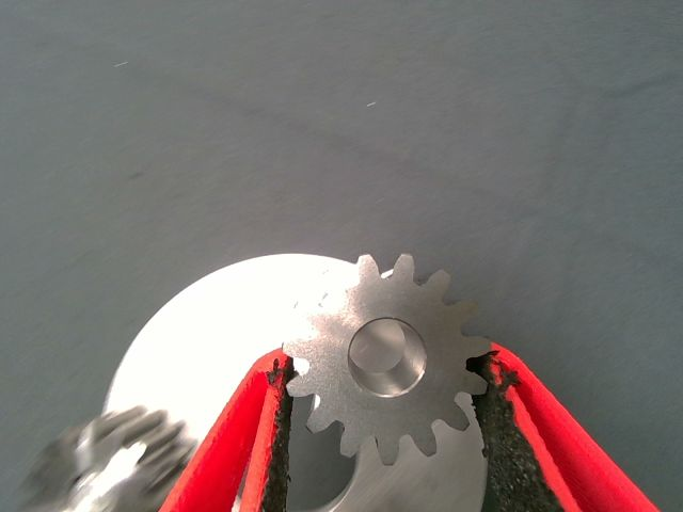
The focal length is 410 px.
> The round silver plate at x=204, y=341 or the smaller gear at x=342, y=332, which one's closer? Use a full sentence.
Of the round silver plate at x=204, y=341 and the smaller gear at x=342, y=332, the one nearer the lens is the smaller gear.
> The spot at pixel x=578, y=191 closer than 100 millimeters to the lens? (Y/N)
N
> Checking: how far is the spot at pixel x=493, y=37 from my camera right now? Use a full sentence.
As far as I can tell, the spot at pixel x=493, y=37 is 166 millimeters from the camera.
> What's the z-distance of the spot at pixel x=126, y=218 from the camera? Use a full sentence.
The range from the camera to the spot at pixel x=126, y=218 is 167 millimeters.
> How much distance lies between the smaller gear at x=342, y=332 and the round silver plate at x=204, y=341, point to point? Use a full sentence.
The smaller gear at x=342, y=332 and the round silver plate at x=204, y=341 sit about 93 millimeters from each other.
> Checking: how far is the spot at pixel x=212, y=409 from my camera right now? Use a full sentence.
The camera sees the spot at pixel x=212, y=409 at a depth of 150 millimeters.
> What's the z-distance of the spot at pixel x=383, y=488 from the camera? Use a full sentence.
Along the camera's viewing axis, the spot at pixel x=383, y=488 is 145 millimeters out.
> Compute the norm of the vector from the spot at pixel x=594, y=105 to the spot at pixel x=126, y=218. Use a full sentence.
The estimated distance from the spot at pixel x=126, y=218 to the spot at pixel x=594, y=105 is 193 millimeters.
